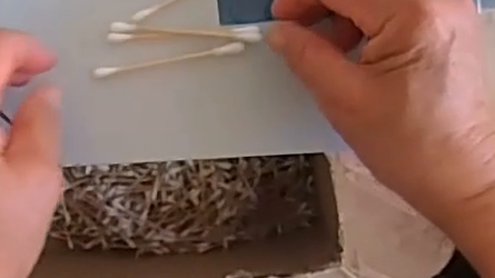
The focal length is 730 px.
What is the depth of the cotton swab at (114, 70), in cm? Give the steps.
Edges: (93, 73), (245, 46)
Real size ≈ 7.6 cm
Size in the image = √((245 - 93)² + (73 - 46)²) = 154 px
Distance from the camera = focal length × real size / size in the image = 730 × 7.6 / 154 = 36.0 cm
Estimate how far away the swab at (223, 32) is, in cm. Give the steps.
Edges: (109, 31), (262, 34)
Real size ≈ 7.4 cm
Size in the image = √((262 - 109)² + (34 - 31)²) = 153 px
Distance from the camera = focal length × real size / size in the image = 730 × 7.4 / 153 = 35.3 cm
